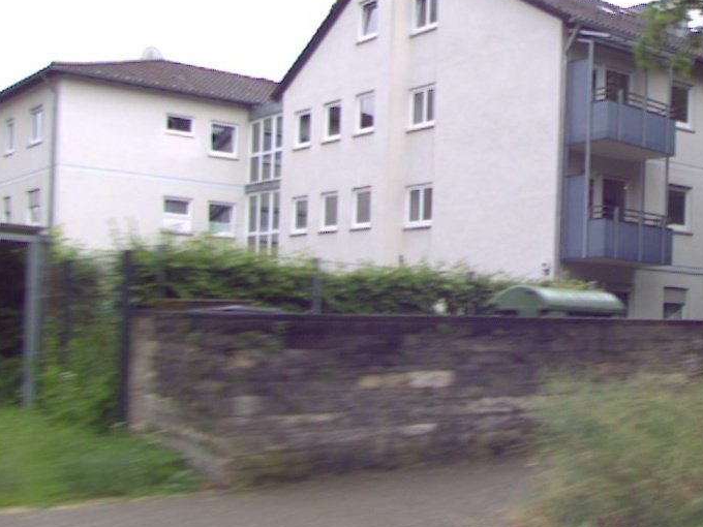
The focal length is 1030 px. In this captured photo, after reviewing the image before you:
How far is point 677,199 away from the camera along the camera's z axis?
98.2 ft

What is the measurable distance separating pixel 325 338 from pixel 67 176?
2772cm

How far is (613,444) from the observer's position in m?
6.46

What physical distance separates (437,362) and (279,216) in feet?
86.7

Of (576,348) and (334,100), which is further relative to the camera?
(334,100)

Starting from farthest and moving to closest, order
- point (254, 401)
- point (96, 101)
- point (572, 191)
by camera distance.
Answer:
point (96, 101) > point (572, 191) > point (254, 401)

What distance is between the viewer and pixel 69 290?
12.8m

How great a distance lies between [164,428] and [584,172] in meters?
16.9

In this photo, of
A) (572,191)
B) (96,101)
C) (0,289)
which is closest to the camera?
(0,289)

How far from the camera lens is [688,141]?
27.6 m

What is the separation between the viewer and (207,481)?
27.9 feet

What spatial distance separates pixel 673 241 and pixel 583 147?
3948 mm

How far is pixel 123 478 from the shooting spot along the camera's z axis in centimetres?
824

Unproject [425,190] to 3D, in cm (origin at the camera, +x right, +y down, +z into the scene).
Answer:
(219, -204, 3003)

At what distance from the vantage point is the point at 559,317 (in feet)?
34.0

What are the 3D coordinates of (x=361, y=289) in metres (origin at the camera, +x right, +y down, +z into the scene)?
(0.15, 0.32, 13.25)

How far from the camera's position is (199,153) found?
37356 mm

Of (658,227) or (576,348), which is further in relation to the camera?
(658,227)

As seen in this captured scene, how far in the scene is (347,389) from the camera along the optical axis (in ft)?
29.5

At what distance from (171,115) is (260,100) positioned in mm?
3630

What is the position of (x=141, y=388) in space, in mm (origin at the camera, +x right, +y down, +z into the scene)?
(-2039, 1194, 10490)

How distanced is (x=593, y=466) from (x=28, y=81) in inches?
1309

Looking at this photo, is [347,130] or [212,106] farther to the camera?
[212,106]
